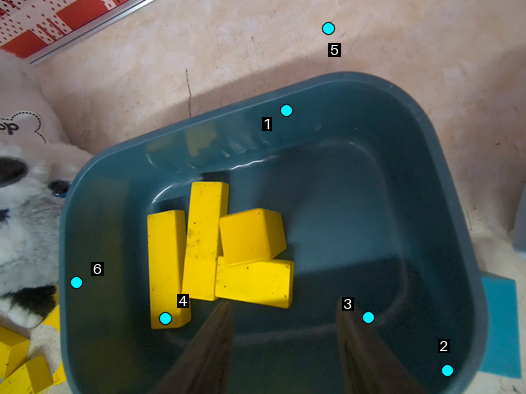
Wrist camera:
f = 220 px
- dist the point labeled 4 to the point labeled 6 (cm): 6.7
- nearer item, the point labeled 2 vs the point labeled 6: point labeled 2
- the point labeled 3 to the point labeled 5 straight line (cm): 23.0
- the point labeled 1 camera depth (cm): 13.9
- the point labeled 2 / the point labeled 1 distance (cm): 15.1
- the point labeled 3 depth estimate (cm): 15.6
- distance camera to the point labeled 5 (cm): 19.6
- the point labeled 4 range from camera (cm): 19.2
